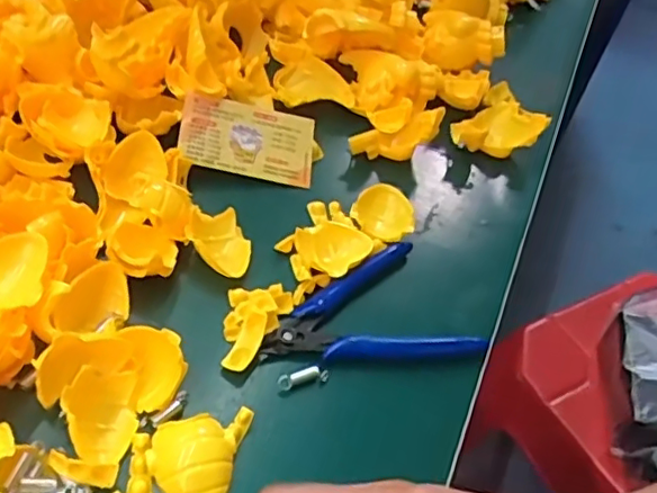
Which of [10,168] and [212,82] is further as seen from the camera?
[212,82]

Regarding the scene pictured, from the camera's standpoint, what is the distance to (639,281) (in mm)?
782

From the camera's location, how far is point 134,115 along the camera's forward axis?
0.443 metres

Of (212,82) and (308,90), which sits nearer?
(212,82)

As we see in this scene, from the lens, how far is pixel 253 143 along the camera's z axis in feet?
1.409

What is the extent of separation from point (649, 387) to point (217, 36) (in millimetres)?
487

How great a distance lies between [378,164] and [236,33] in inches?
6.34

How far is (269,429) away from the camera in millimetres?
319

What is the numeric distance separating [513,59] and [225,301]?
42.3cm

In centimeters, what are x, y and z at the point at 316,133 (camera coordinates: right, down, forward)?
(-0.8, -7.9, 45.8)

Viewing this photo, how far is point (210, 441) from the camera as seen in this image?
0.959 ft

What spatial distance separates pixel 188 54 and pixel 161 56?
0.060 feet

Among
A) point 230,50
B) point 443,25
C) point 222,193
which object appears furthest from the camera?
point 443,25

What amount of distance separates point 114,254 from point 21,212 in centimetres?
5.4

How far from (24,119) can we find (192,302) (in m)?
0.152

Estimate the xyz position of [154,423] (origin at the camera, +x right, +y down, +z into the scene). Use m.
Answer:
(-0.081, 0.083, 0.299)

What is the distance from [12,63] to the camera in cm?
39.2

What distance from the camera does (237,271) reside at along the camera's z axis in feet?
1.190

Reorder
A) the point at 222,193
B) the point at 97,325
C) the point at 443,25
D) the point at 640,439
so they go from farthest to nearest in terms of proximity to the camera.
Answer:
1. the point at 640,439
2. the point at 443,25
3. the point at 222,193
4. the point at 97,325

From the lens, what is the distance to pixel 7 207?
0.333m

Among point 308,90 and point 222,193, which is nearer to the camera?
point 222,193

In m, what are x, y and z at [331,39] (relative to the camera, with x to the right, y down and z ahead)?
(0.002, -0.153, 0.485)

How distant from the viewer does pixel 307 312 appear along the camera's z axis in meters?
0.356
